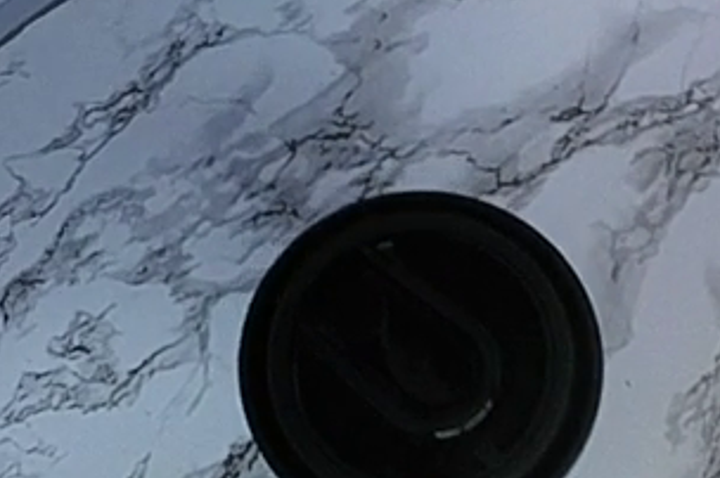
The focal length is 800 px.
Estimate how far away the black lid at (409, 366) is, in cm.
19.3
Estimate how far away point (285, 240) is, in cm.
31.6
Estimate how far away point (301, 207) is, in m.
0.321
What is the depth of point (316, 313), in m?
0.183
